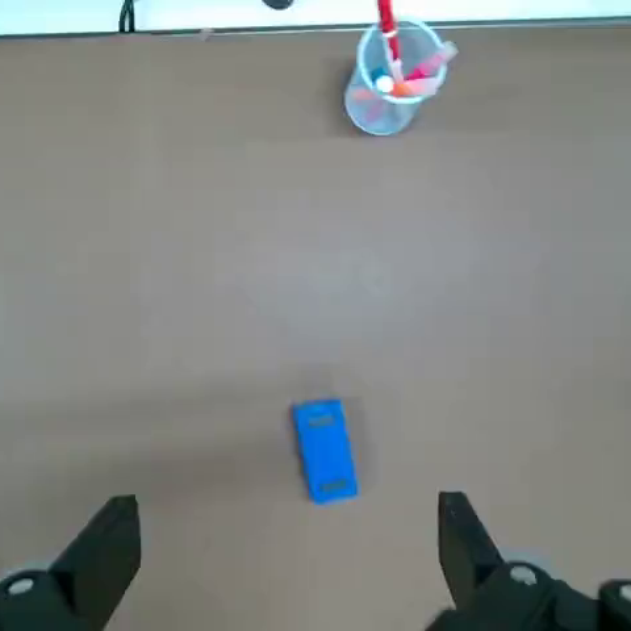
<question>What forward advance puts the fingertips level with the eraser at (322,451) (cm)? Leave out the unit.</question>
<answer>38.8</answer>
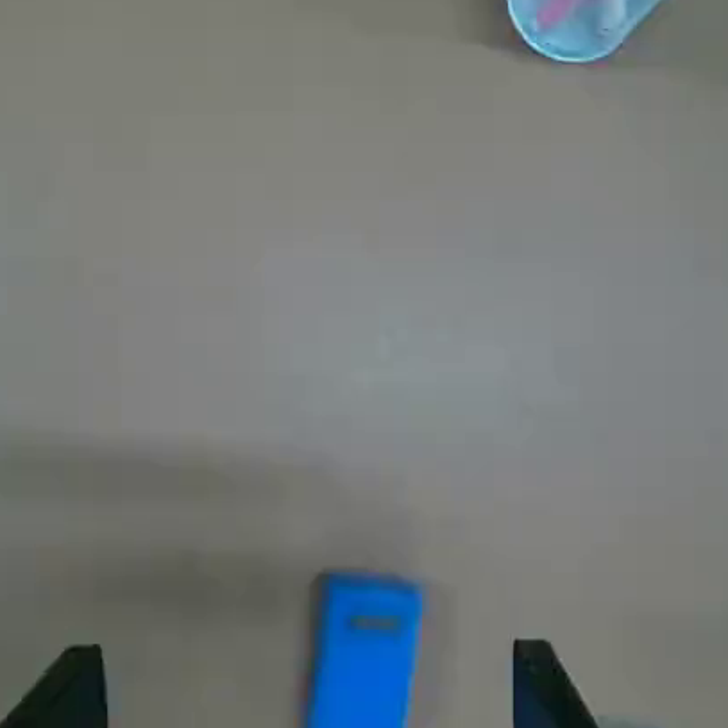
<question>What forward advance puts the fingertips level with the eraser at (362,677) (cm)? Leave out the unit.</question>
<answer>20.9</answer>
